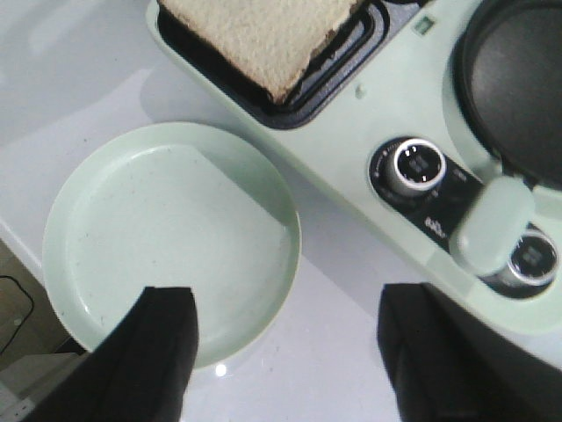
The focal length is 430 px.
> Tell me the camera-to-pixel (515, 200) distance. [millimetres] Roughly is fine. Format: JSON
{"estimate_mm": 241}
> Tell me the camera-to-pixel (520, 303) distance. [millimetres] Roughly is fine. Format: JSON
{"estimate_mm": 265}
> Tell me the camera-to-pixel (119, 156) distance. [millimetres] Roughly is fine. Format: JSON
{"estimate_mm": 336}
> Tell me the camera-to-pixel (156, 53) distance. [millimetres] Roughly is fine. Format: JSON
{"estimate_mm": 369}
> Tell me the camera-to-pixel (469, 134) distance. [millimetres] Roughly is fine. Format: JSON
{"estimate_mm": 287}
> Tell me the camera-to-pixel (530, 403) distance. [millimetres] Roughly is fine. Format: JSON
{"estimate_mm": 66}
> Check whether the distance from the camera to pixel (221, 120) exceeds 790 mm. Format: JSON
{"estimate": false}
